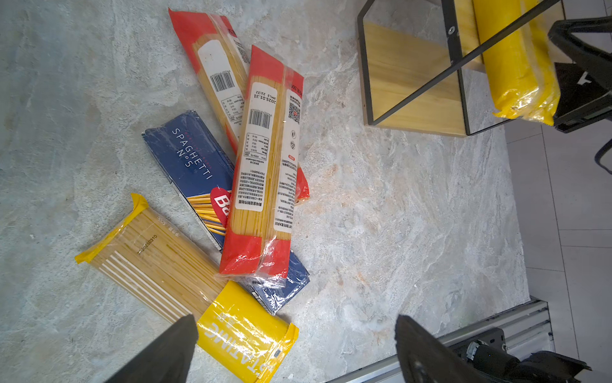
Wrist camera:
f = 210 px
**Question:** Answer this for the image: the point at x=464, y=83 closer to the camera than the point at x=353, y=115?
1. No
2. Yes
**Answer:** 1. No

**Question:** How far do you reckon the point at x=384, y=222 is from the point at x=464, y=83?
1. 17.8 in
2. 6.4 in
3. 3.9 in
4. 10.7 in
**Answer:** 1. 17.8 in

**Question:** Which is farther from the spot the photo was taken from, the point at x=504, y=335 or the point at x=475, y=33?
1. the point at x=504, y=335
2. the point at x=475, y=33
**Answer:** 1. the point at x=504, y=335

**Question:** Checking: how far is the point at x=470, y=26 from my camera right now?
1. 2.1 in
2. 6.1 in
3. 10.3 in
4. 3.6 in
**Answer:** 3. 10.3 in

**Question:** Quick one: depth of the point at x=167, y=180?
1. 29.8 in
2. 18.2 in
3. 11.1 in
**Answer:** 3. 11.1 in

